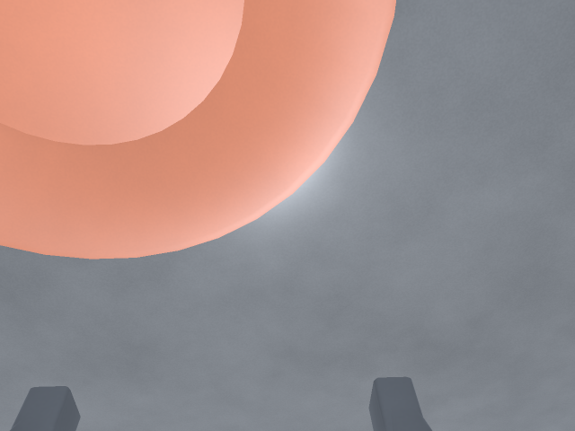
Between point (97, 250) and point (105, 266), the nearer to the camera turns out to be point (97, 250).
In terms of distance to the camera, between point (500, 382) and point (202, 134) the larger belongs to point (500, 382).
The image puts point (430, 421) at a depth of twenty-eight centimetres.
Looking through the camera, point (359, 266) is about twenty centimetres away.
The range from the camera to point (346, 363) is twenty-four centimetres.
